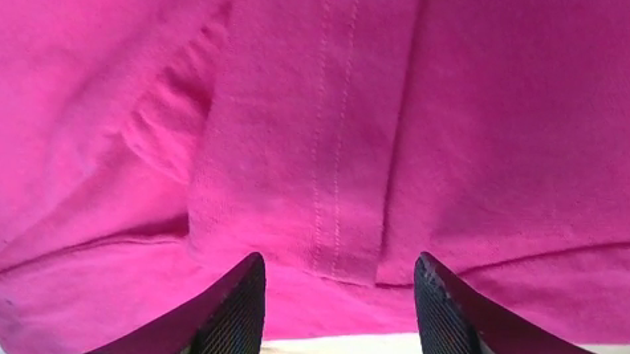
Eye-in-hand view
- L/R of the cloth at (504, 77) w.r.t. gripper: Right
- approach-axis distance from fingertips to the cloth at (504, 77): 0.023 metres
